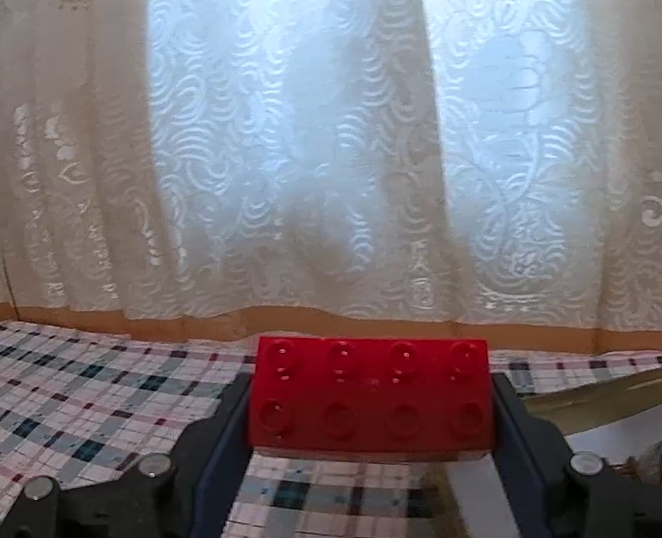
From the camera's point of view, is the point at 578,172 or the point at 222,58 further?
the point at 222,58

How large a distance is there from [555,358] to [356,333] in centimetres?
20.1

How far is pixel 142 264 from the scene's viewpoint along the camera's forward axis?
42.8 centimetres

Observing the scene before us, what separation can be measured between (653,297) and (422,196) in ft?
0.860

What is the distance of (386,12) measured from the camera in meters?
0.294

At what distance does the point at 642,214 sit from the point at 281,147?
1.165ft

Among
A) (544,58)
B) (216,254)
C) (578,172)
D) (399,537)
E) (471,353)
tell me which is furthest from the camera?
(216,254)

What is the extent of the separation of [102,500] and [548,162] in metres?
0.363

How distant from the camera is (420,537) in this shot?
8.06 inches

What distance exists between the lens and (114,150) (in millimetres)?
380

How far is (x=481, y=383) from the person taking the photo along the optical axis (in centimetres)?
10.0

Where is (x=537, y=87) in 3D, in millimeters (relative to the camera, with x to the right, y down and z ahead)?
(166, -151, 296)

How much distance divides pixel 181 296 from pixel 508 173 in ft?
1.119

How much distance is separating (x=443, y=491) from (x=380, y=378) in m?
0.131

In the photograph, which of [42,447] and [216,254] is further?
[216,254]

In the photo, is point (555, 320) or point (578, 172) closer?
point (578, 172)

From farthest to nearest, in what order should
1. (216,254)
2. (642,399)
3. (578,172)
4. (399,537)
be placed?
1. (216,254)
2. (578,172)
3. (642,399)
4. (399,537)

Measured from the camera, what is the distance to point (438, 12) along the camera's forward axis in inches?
11.90

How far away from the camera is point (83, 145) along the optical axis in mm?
398

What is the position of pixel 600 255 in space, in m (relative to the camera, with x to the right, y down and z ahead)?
(0.249, -0.013, 0.339)

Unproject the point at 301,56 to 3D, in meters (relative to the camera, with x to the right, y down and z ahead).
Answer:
(-0.030, -0.195, 0.357)

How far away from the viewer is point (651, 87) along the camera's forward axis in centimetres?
27.7

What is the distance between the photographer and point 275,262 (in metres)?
0.431
